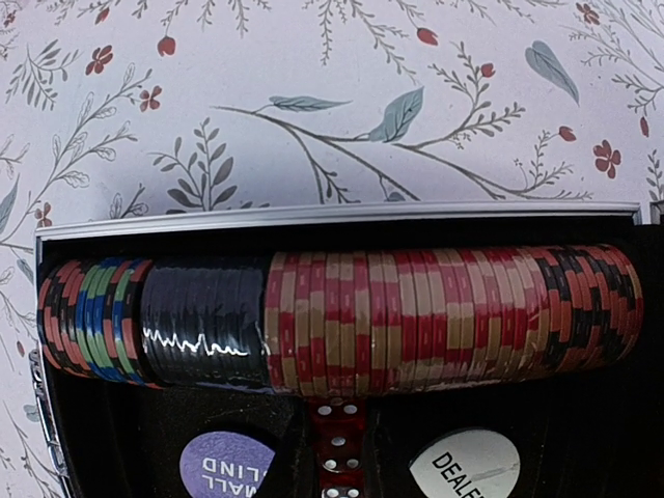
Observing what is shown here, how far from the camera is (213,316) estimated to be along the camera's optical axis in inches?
3.09

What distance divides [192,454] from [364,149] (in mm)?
130

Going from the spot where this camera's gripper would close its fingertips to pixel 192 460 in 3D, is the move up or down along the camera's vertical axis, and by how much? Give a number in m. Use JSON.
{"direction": "down", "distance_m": 0.029}

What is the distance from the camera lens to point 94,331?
77 mm

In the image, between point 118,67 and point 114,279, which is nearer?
point 114,279

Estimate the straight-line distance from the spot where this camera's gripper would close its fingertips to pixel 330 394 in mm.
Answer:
20

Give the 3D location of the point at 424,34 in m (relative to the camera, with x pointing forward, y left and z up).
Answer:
(0.122, -0.037, 0.085)

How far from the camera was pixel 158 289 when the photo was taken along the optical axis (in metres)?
0.082

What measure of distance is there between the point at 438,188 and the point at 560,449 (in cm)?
11.0

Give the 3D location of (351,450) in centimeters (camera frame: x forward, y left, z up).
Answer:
(8.6, -0.5, -5.6)

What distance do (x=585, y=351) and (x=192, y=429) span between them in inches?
5.26

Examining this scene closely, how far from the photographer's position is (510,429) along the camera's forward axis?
4.30 inches

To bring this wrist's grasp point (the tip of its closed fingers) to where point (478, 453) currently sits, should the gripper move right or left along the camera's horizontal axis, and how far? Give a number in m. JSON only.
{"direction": "right", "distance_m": 0.052}

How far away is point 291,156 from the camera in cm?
12.2

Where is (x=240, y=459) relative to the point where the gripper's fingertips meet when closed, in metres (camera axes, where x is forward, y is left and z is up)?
(0.016, 0.035, -0.025)

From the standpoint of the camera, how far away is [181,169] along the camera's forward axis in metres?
0.124

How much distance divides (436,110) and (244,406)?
0.128 m

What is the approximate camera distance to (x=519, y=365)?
0.076 metres

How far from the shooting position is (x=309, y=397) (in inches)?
3.31

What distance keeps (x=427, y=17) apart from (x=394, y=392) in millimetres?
140

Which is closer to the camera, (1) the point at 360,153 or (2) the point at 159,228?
(2) the point at 159,228

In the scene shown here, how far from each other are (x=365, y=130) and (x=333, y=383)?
86 mm

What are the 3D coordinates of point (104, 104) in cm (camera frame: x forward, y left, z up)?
(12.6, 10.3, 6.4)

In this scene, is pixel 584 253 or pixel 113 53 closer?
pixel 584 253

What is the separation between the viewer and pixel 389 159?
0.396 ft
